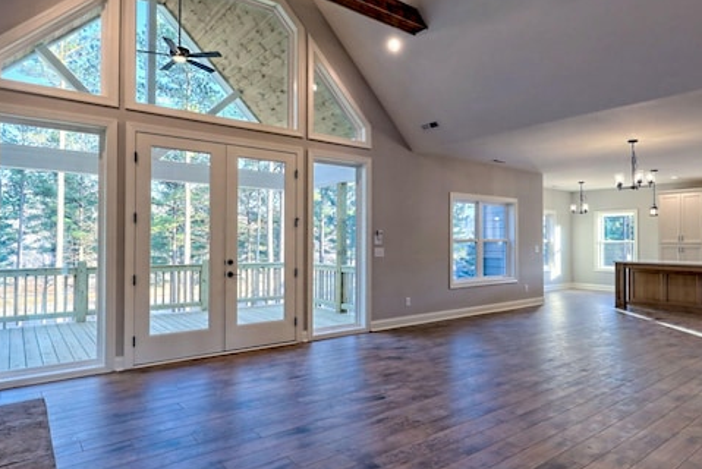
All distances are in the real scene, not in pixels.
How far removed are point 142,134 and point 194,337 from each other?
7.03 feet

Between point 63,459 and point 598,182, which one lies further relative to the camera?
point 598,182

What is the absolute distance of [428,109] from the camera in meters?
6.11

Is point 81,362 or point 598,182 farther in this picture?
point 598,182

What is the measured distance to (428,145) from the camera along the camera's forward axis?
6.79 metres

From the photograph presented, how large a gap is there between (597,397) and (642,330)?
135 inches

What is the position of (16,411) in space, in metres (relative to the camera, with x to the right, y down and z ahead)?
(-1.94, 1.03, 2.75)

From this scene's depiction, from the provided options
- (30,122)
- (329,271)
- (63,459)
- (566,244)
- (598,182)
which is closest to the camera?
(63,459)

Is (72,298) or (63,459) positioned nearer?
(63,459)

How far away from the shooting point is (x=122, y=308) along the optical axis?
451 centimetres

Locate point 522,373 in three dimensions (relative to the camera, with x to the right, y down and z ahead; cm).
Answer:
(161, 130, 428)

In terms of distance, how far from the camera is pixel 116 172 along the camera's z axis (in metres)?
4.49

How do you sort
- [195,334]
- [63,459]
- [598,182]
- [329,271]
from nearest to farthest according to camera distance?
1. [63,459]
2. [195,334]
3. [329,271]
4. [598,182]

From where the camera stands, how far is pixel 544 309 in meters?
8.24

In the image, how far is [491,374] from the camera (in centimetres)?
425

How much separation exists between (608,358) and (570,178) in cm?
597

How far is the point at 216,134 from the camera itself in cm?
508

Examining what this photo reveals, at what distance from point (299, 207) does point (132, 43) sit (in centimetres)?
240

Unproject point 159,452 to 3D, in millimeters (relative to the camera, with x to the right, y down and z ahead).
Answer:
(-1130, 1286, 2767)

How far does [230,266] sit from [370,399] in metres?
2.33

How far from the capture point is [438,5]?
4.89m

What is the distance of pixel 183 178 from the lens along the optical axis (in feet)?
16.1

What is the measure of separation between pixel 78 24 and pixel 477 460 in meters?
4.92
